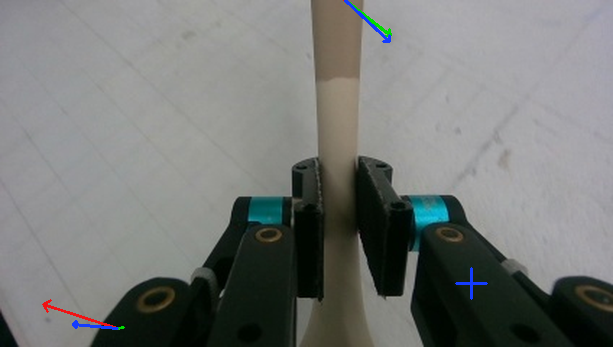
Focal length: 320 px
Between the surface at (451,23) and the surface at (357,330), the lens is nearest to the surface at (357,330).
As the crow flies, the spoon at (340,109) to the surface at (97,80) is 7 in.
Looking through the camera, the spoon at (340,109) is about 4 in away.
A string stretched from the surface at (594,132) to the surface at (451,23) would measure 4 in.
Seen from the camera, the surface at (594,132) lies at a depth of 6 in.
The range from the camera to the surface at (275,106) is 7 in.
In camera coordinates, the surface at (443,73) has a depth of 7 in.
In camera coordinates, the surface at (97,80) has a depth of 8 in.
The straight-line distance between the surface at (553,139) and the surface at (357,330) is 5 in.
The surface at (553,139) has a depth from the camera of 6 in.
